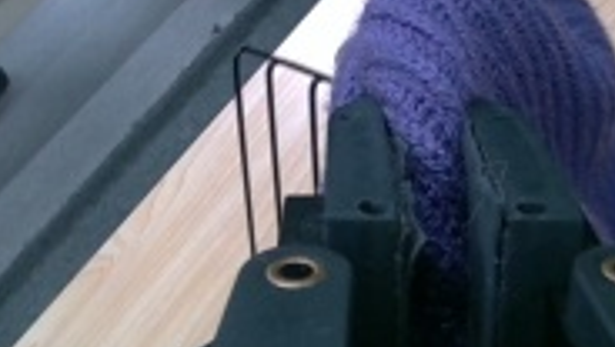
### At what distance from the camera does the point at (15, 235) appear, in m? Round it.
Approximately 1.55 meters

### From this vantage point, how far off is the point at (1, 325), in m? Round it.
Approximately 1.42 meters

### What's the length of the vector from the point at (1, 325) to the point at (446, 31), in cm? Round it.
Approximately 147 centimeters

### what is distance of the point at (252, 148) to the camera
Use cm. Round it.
Approximately 59 centimeters

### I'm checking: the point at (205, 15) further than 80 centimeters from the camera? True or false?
True

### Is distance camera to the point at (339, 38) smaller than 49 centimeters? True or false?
False

